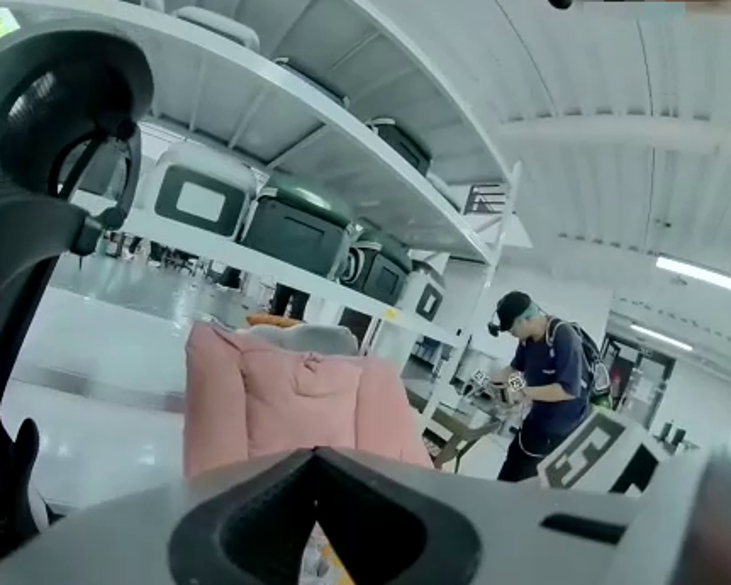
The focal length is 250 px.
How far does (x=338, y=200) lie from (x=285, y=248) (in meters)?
0.204

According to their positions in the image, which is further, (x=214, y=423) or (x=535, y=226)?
(x=535, y=226)

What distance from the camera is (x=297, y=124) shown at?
0.668 metres

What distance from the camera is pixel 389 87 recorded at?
2.930 ft

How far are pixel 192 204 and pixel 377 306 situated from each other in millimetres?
594

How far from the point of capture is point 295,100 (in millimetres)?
513

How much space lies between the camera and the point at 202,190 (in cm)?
56.9

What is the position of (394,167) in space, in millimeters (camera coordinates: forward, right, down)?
(710, 90, -356)

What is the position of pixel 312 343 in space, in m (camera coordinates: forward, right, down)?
(1.335, -0.278, 0.275)

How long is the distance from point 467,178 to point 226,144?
3.890ft

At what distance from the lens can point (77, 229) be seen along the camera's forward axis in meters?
0.139

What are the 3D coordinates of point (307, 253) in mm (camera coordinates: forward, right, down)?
(682, -154, -108)

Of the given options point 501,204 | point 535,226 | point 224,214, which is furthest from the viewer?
point 501,204

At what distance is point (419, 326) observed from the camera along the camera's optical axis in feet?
3.055

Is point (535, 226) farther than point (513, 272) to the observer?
No

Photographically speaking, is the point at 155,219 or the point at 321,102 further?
the point at 321,102

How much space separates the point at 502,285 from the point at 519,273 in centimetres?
35.2

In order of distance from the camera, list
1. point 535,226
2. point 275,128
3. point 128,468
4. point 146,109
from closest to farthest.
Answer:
point 146,109 < point 128,468 < point 275,128 < point 535,226

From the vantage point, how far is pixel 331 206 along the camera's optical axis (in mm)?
689

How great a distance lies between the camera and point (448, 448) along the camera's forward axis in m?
1.256

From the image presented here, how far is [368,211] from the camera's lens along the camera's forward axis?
122.0 centimetres

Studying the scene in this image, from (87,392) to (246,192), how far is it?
0.648 meters

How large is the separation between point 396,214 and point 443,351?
143.42 inches
